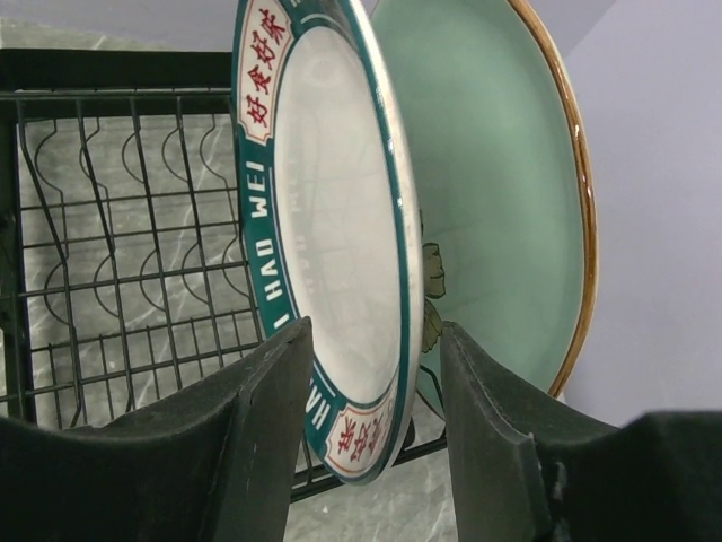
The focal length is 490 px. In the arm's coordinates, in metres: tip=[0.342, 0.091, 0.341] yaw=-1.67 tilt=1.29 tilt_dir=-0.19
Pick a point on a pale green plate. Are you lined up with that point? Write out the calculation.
Pale green plate: pixel (493, 192)
Going straight down, the gripper lands at: (374, 330)
Error right in the image ~ 0.043 m
Error up in the image ~ 0.055 m
Image right, in the arm's axes = (cos(yaw), sin(yaw)) = (cos(-1.67), sin(-1.67)) = (-0.099, -0.995)
Image up, in the arm's axes = (-sin(yaw), cos(yaw)) = (0.995, -0.099)
Move = error right * image right + error up * image up = 0.043 * (-0.099, -0.995) + 0.055 * (0.995, -0.099) = (0.050, -0.048) m
Target = tip + move = (0.342, 0.091) + (0.050, -0.048) = (0.392, 0.043) m
Length of the move = sqrt(0.050**2 + (-0.048)**2) = 0.069 m
Lined up (within 0.02 m)? 0.069 >= 0.02, so no
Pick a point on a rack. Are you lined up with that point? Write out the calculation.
Rack: pixel (109, 70)
Going straight down, the gripper lands at: (374, 330)
Error right in the image ~ -0.188 m
Error up in the image ~ 0.308 m
Image right, in the arm's axes = (cos(yaw), sin(yaw)) = (cos(-1.67), sin(-1.67)) = (-0.099, -0.995)
Image up, in the arm's axes = (-sin(yaw), cos(yaw)) = (0.995, -0.099)
Move = error right * image right + error up * image up = -0.188 * (-0.099, -0.995) + 0.308 * (0.995, -0.099) = (0.325, 0.157) m
Target = tip + move = (0.342, 0.091) + (0.325, 0.157) = (0.667, 0.248) m
Length of the move = sqrt(0.325**2 + 0.157**2) = 0.361 m
Lined up (within 0.02 m)? 0.361 >= 0.02, so no
